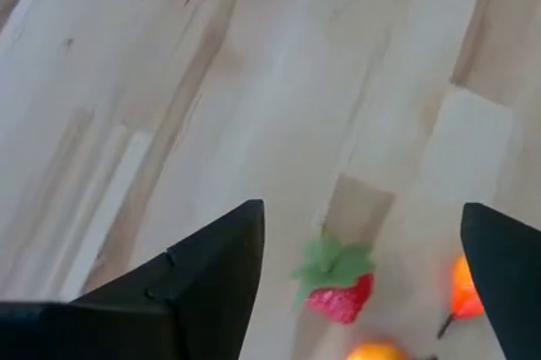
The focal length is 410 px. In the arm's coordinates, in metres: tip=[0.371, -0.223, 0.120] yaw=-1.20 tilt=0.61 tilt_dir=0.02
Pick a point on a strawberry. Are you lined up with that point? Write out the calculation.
Strawberry: pixel (337, 278)
Where the gripper would land if it went straight down: (297, 235)
Offset right in the image ≈ 0.015 m
Offset up in the image ≈ -0.020 m
Image right, in the arm's axes = (cos(yaw), sin(yaw)) = (cos(-1.20), sin(-1.20)) = (0.362, -0.932)
Image up, in the arm's axes = (-sin(yaw), cos(yaw)) = (0.932, 0.362)
Move = offset right × image right + offset up × image up = 0.015 × (0.362, -0.932) + (-0.020) × (0.932, 0.362) = (-0.013, -0.021) m
Goal = tip + move = (0.371, -0.223) + (-0.013, -0.021) = (0.358, -0.244) m
Distance to move = √((-0.013)² + (-0.021)²) = 0.025 m
Lined up (within 0.02 m)? 0.025 ≥ 0.02, so no
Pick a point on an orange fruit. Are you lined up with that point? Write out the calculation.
Orange fruit: pixel (365, 359)
Where the gripper would land if it went straight down: (297, 235)
Offset right in the image ≈ 0.030 m
Offset up in the image ≈ -0.056 m
Image right, in the arm's axes = (cos(yaw), sin(yaw)) = (cos(-1.20), sin(-1.20)) = (0.362, -0.932)
Image up, in the arm's axes = (-sin(yaw), cos(yaw)) = (0.932, 0.362)
Move = offset right × image right + offset up × image up = 0.030 × (0.362, -0.932) + (-0.056) × (0.932, 0.362) = (-0.041, -0.048) m
Goal = tip + move = (0.371, -0.223) + (-0.041, -0.048) = (0.330, -0.271) m
Distance to move = √((-0.041)² + (-0.048)²) = 0.063 m
Lined up (within 0.02 m)? 0.063 ≥ 0.02, so no
